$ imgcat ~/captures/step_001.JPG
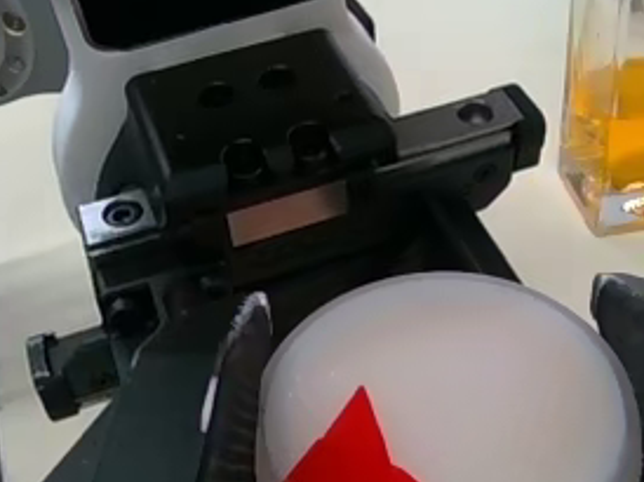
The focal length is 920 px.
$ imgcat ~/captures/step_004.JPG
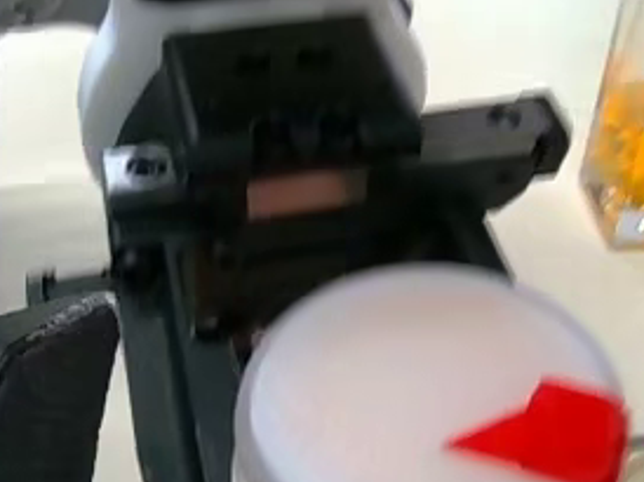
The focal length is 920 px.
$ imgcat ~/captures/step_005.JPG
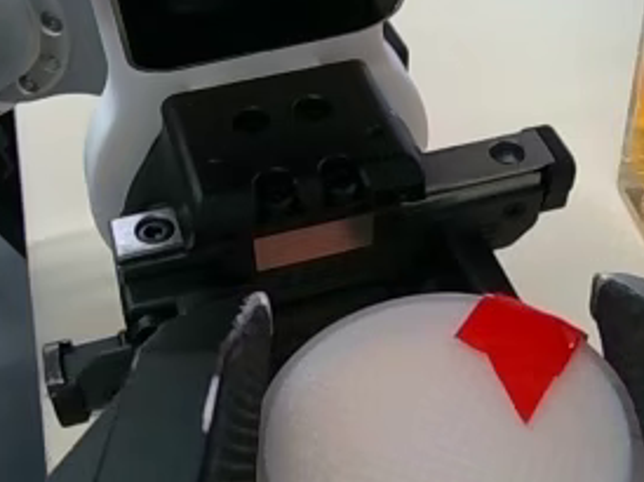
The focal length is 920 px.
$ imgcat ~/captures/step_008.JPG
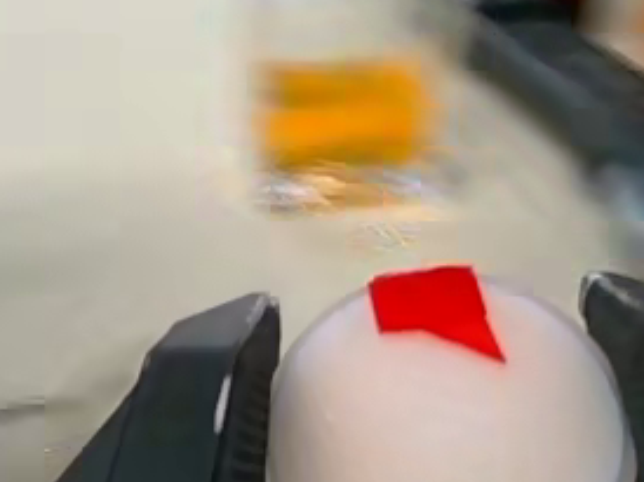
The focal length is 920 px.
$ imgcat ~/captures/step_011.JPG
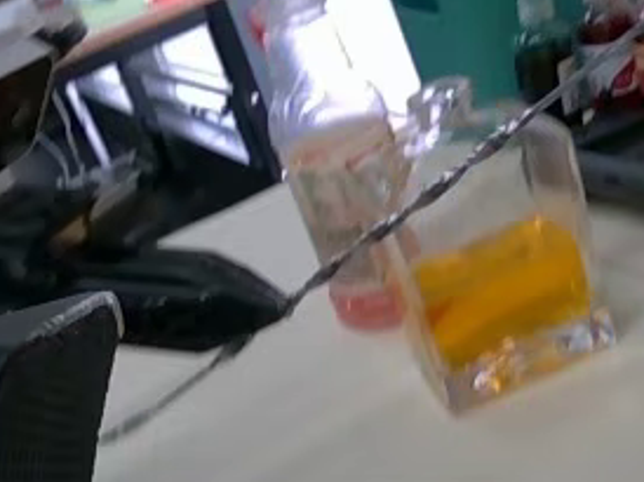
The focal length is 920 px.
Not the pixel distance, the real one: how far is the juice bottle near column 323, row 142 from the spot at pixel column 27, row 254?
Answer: 22.6 cm
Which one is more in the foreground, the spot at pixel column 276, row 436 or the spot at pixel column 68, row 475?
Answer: the spot at pixel column 68, row 475
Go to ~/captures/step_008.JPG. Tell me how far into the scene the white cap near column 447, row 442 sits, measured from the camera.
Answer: 7.9 cm
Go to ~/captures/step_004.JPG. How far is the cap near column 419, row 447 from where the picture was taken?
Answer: 8.3 cm
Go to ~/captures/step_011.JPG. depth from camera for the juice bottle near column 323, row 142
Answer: 47.6 cm
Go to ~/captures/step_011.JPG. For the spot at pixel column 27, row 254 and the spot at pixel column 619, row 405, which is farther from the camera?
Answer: the spot at pixel column 619, row 405
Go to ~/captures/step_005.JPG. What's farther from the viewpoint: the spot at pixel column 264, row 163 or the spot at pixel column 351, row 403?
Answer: the spot at pixel column 264, row 163
